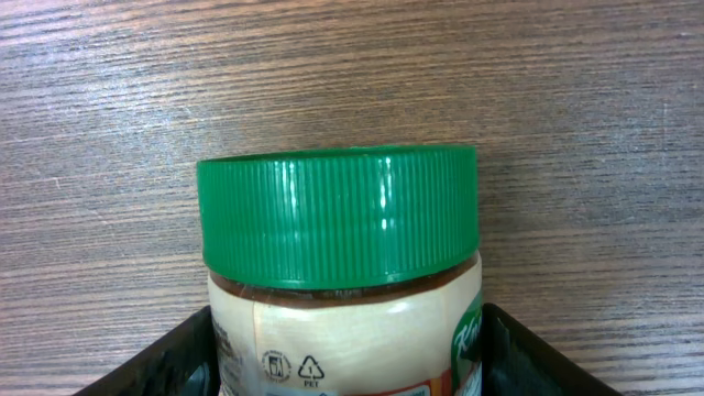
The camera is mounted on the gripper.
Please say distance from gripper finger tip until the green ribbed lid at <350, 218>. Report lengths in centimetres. 4.5
